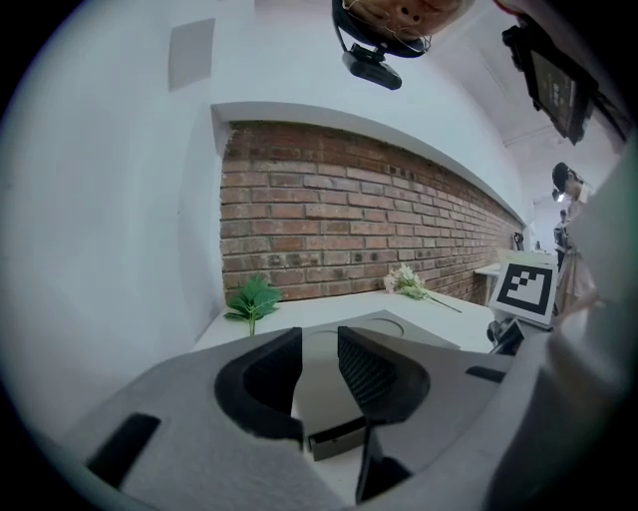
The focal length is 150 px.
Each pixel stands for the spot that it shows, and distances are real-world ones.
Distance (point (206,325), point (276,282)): 0.256 metres.
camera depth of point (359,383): 0.078 metres.
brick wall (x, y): (329,229)
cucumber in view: No.
